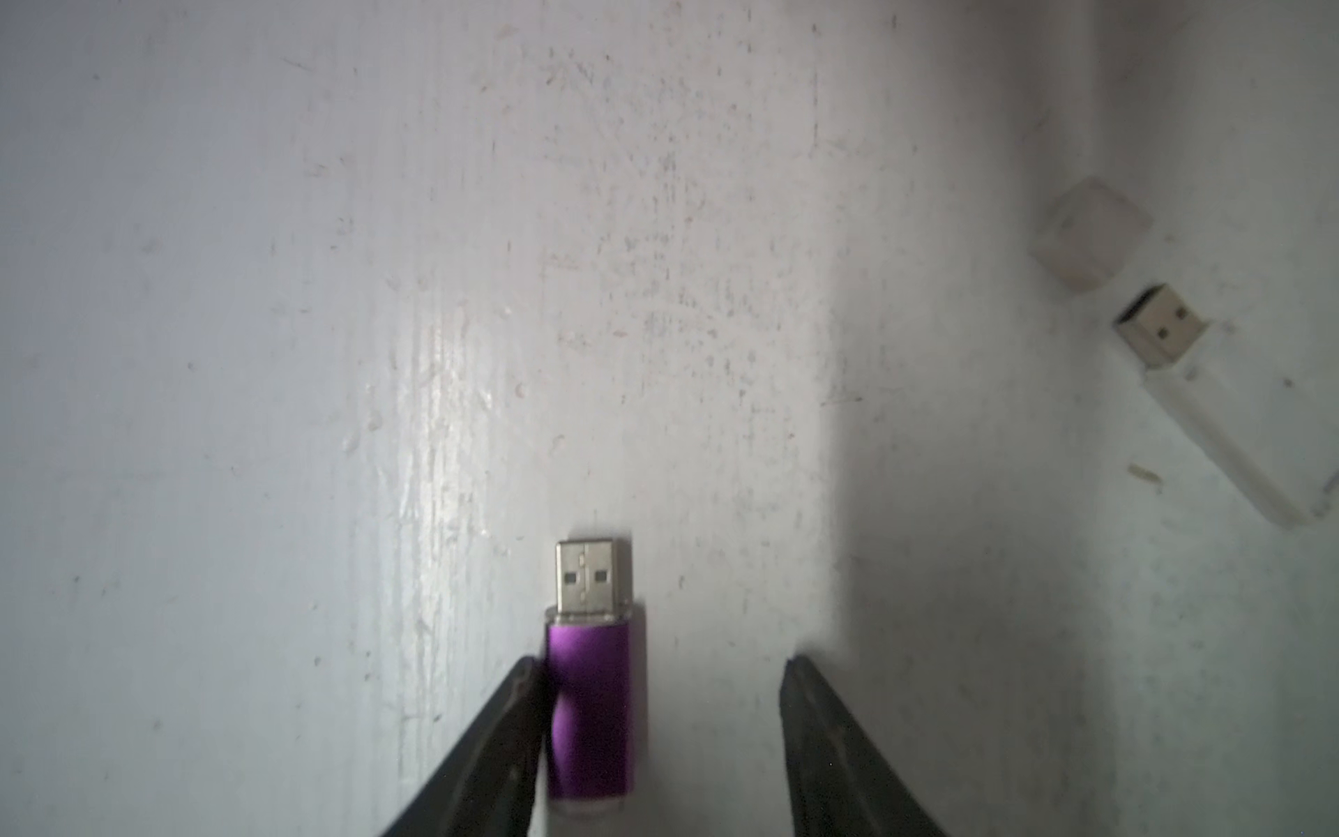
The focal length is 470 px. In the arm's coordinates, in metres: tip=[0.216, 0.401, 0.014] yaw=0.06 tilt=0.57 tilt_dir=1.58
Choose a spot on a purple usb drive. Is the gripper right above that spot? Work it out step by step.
Purple usb drive: at (587, 709)
Spot straight below the gripper: (667, 674)
Gap right in the picture: about -0.016 m
Gap up in the picture: about -0.003 m
Picture right, in the arm's axes = (cos(yaw), sin(yaw)) = (cos(0.06), sin(0.06)) = (0.998, 0.060)
Picture up, in the arm's axes = (-sin(yaw), cos(yaw)) = (-0.060, 0.998)
Move = gap right * picture right + gap up * picture up = -0.016 * (0.998, 0.060) + (-0.003) * (-0.060, 0.998) = (-0.016, -0.004) m
Goal = tip + move = (0.216, 0.401) + (-0.016, -0.004) = (0.200, 0.397) m
Distance to move = sqrt((-0.016)^2 + (-0.004)^2) = 0.016 m
Lined up (within 0.02 m)? 0.016 < 0.02, so yes
